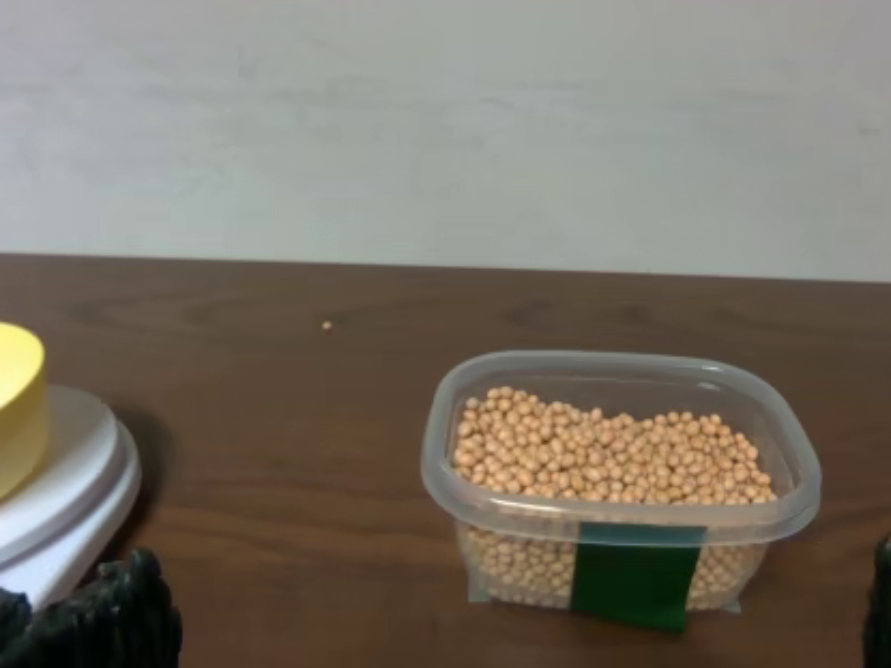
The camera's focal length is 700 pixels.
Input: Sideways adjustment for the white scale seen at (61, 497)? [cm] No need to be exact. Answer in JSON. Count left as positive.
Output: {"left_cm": 20}
